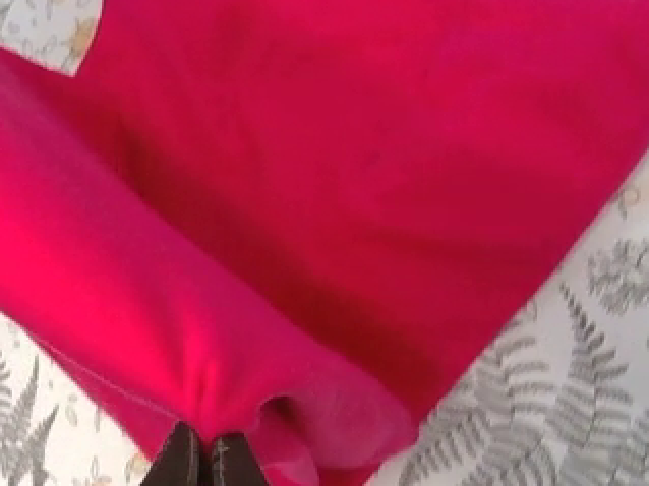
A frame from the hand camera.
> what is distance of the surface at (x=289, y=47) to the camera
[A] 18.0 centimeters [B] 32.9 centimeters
B
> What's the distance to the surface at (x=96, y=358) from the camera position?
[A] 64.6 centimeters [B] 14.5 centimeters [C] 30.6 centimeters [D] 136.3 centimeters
B
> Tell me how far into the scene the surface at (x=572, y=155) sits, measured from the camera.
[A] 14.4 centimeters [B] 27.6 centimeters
B
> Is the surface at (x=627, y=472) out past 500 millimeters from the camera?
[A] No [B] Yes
A
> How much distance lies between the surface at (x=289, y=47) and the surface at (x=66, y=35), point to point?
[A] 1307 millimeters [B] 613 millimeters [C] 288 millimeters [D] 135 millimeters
D
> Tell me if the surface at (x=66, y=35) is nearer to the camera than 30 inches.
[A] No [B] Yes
B
